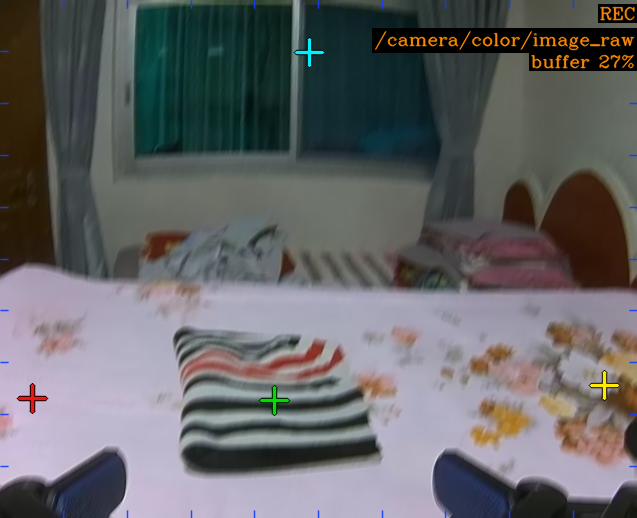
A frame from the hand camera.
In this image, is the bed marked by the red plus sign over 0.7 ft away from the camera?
yes
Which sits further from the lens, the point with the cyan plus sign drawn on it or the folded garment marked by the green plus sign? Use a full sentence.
Looking at the folded garment marked by the green plus sign and the point with the cyan plus sign drawn on it, the one further back is the point with the cyan plus sign drawn on it.
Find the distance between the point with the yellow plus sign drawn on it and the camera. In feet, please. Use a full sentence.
The depth at the point with the yellow plus sign drawn on it is 2.1 ft.
